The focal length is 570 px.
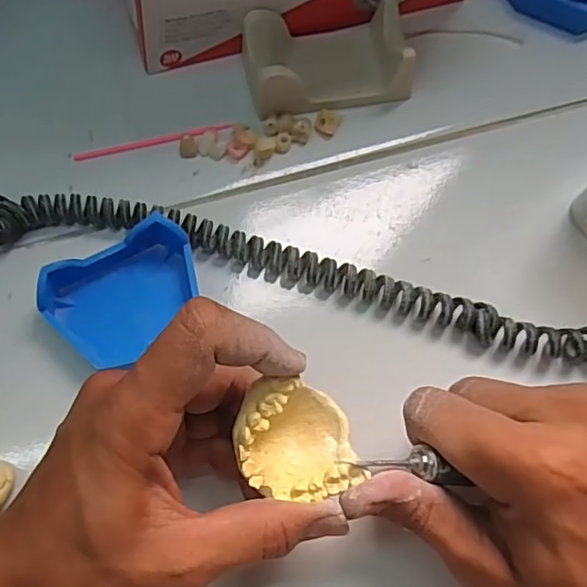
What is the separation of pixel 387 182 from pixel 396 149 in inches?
0.97

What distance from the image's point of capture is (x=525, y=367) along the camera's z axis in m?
0.316

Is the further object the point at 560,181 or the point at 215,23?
the point at 560,181

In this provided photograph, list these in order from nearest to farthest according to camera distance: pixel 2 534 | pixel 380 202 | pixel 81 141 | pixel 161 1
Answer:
pixel 2 534 → pixel 161 1 → pixel 380 202 → pixel 81 141

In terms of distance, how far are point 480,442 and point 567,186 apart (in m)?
0.192

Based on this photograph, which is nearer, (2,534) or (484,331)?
(2,534)

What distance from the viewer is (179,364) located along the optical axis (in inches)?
7.37

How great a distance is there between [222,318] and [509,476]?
0.117m

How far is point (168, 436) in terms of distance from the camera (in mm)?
194

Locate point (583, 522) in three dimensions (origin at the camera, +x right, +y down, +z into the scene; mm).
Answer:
(97, 80, 211)

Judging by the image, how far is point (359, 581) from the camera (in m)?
0.263

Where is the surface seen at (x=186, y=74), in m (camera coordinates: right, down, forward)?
(-0.080, -0.153, 0.413)

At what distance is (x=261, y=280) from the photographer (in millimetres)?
309

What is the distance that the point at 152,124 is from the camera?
0.417 meters

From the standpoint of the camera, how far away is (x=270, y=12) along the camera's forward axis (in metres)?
0.328

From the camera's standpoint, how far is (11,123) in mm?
354

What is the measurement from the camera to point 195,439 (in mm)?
242

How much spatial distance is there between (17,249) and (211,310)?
16.4cm

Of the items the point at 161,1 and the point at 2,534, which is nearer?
the point at 2,534

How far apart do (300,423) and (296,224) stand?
12.0 centimetres

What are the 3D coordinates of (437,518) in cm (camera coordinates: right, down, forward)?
(5.4, 8.9, 22.9)

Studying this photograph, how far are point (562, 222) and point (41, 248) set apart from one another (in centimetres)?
28.6

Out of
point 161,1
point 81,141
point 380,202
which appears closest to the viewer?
point 161,1
